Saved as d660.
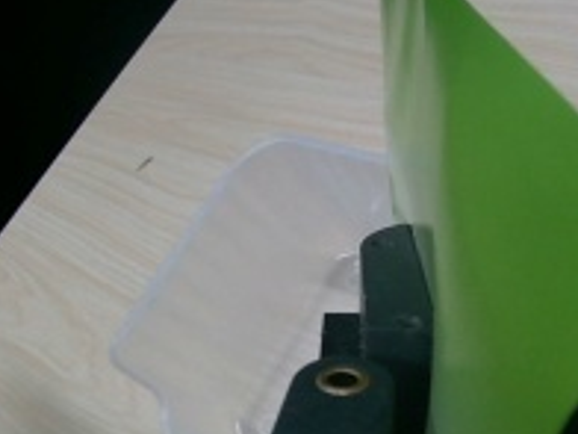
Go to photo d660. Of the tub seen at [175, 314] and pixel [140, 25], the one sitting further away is pixel [140, 25].
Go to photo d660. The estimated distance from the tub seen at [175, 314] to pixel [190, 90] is 27.2cm.
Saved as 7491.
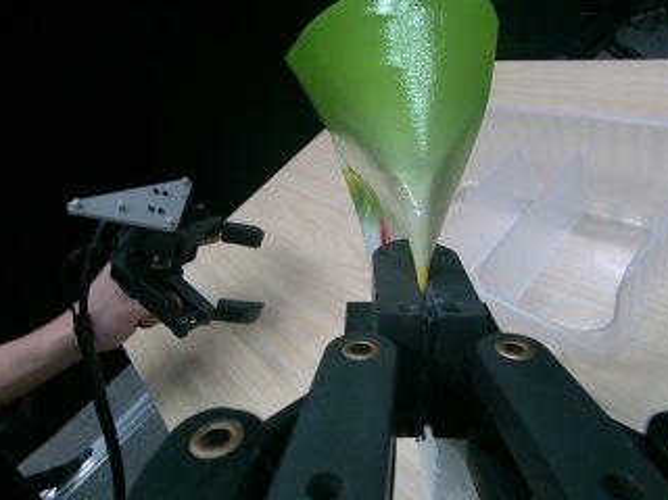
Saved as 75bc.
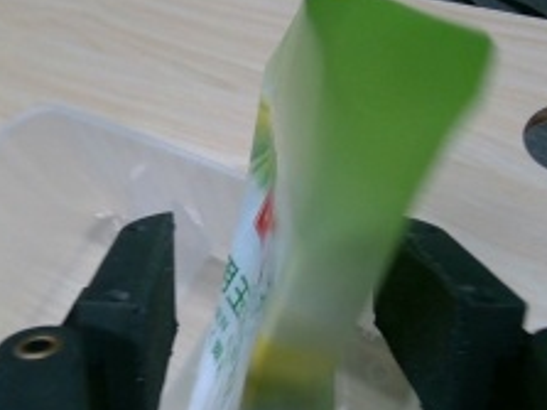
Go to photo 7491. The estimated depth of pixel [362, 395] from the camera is 6.1cm.
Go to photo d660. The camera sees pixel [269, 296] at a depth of 33.6cm.
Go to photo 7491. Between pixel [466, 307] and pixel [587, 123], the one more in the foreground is pixel [466, 307].
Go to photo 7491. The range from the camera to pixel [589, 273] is 32.6cm.
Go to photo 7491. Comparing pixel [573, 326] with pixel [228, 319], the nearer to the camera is pixel [573, 326].
